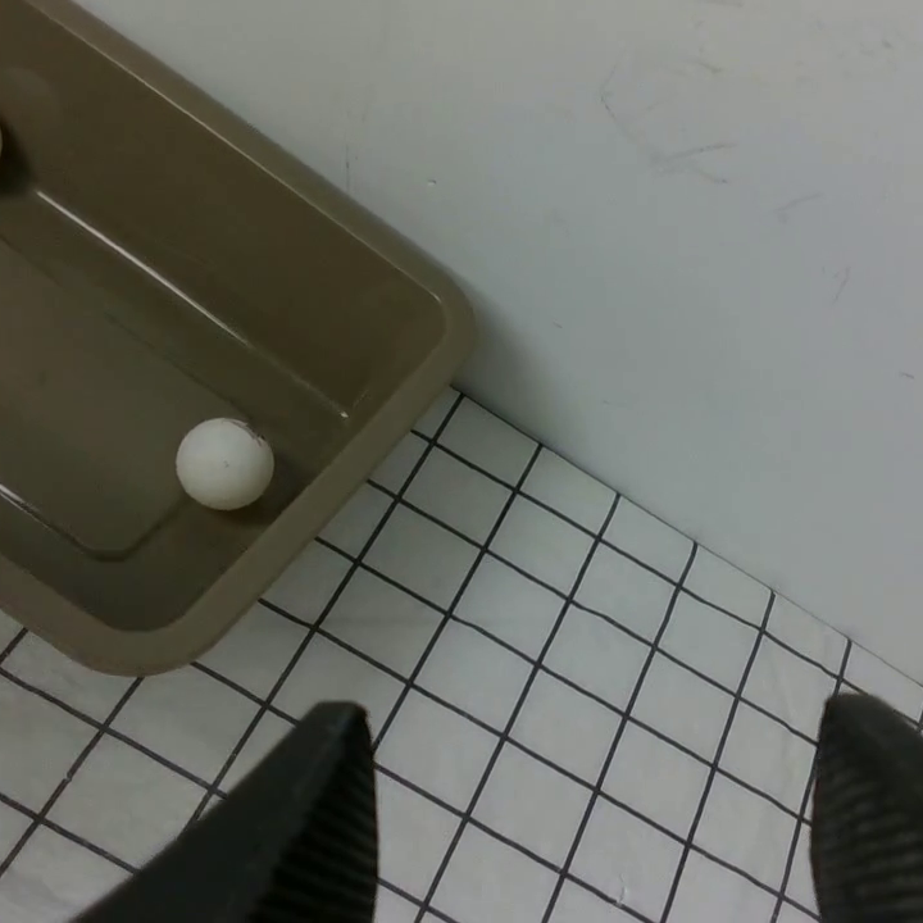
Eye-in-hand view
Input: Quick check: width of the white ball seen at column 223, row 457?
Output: 3.9 centimetres
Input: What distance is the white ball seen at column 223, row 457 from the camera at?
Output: 48.6 centimetres
